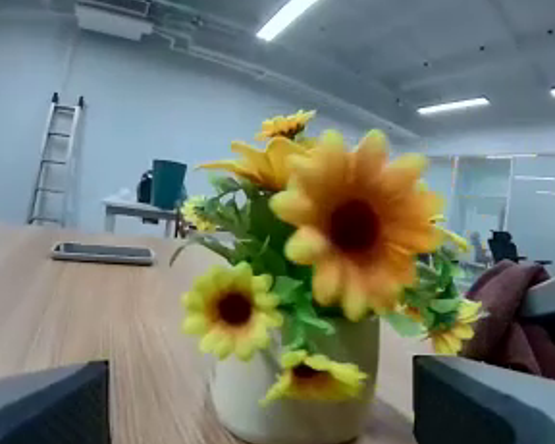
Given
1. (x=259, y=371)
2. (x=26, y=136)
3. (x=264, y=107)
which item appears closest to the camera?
(x=259, y=371)

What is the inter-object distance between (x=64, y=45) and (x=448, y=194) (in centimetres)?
678.0

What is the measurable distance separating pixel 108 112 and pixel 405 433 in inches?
167.95

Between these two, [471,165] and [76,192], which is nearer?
[76,192]

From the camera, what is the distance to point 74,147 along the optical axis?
3.202m

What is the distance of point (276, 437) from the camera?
5.11 inches

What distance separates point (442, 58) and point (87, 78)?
17.670 ft

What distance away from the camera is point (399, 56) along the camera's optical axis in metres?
4.370

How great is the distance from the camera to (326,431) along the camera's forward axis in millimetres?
133

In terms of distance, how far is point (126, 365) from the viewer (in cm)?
18.8

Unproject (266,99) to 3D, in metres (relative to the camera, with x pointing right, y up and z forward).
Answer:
(-0.160, 1.957, 4.430)

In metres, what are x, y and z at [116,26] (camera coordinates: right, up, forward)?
(-1.994, 2.467, 2.937)

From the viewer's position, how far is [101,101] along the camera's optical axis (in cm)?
330.5

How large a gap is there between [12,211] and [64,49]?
223.2 cm

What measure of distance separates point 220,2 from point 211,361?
4.532m

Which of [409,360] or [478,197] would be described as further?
[478,197]

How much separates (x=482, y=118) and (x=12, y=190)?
758.9 centimetres

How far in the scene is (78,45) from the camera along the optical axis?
3.048m

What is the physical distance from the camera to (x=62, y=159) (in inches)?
124.03

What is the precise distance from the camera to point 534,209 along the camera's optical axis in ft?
12.653

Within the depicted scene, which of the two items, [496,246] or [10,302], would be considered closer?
[10,302]

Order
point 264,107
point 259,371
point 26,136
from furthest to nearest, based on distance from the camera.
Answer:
point 264,107 > point 26,136 > point 259,371

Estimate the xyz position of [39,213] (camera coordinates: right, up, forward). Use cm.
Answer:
(-304.1, 11.1, 307.6)
